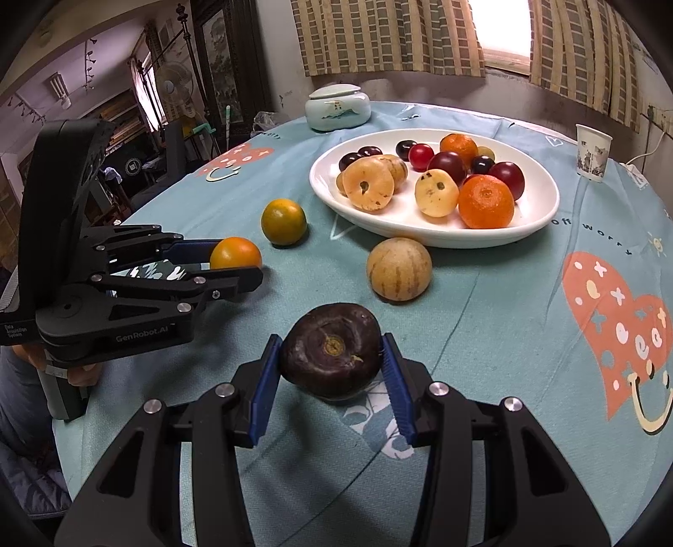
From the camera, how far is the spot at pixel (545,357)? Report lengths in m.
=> 0.108 meters.
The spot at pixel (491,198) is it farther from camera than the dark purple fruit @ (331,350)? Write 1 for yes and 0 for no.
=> 1
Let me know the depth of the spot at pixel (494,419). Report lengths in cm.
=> 6.2 centimeters.
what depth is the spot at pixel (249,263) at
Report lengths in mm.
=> 167 millimeters.
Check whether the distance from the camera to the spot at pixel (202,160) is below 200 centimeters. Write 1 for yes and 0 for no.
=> 0
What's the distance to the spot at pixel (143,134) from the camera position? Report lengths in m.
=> 2.928 meters.
